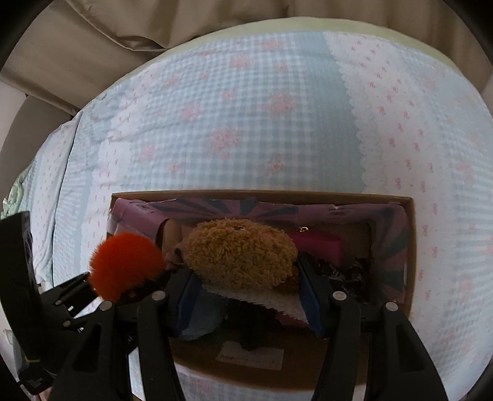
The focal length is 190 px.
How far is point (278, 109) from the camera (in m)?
0.25
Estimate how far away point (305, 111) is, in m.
0.24
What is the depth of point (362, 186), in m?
0.20
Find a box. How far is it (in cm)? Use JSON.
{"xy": [208, 351], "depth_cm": 14.9}
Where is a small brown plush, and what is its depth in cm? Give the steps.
Location: (235, 254)
Endpoints: (239, 289), (241, 219)
Size in the image = sqrt((241 - 239)**2 + (289 - 219)**2) = 70 px
Physical size ~ 4.1 cm
Distance from the camera = focal length * physical size / size in the image = 190 * 4.1 / 70 = 11.1 cm
